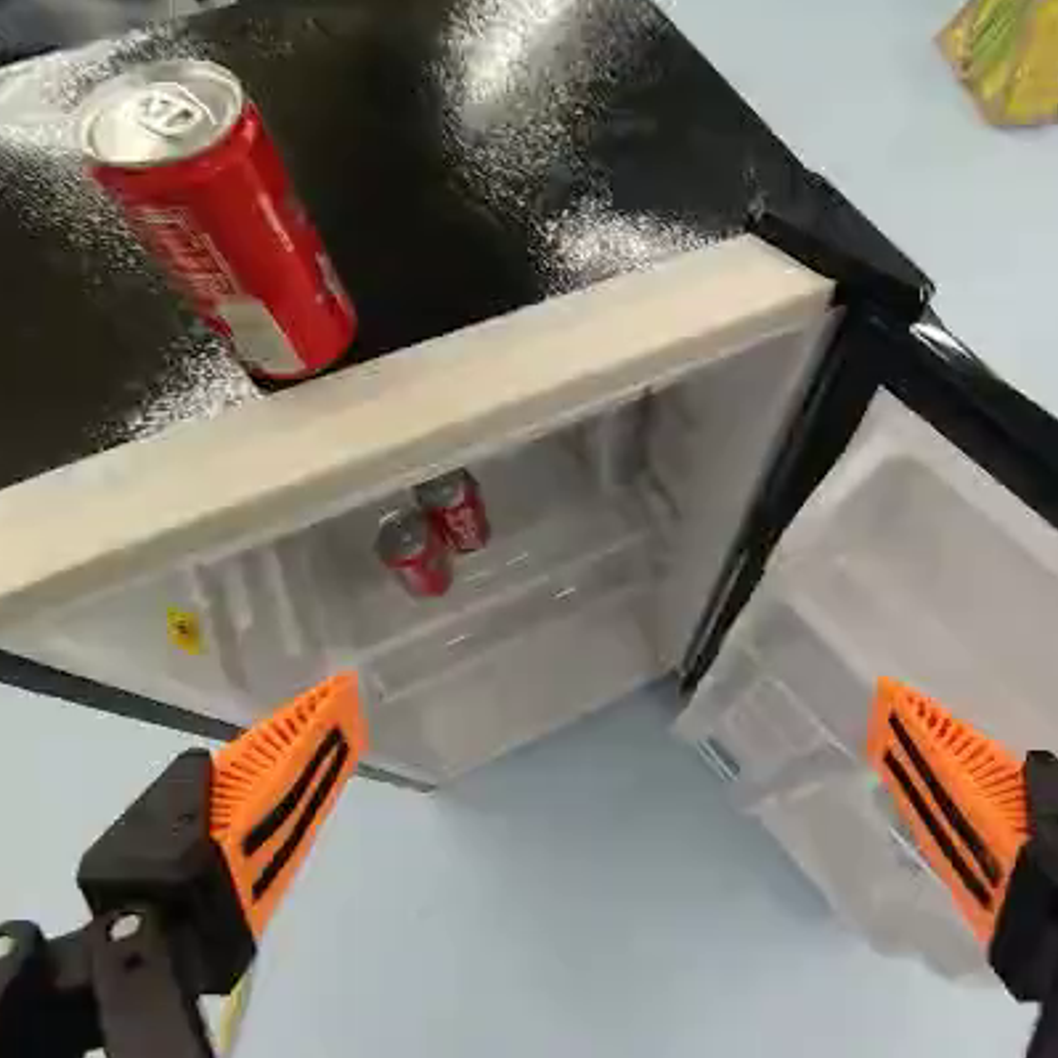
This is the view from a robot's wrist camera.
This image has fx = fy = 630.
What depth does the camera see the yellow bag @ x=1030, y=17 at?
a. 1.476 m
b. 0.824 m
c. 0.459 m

a.

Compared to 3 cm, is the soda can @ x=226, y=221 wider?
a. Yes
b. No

a.

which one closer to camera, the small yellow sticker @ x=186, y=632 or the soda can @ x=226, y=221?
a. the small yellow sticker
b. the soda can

b.

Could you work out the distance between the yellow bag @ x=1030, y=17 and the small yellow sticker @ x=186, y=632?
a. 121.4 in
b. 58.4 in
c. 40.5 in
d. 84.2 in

d.

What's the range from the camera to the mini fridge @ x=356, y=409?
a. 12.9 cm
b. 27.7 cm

b.

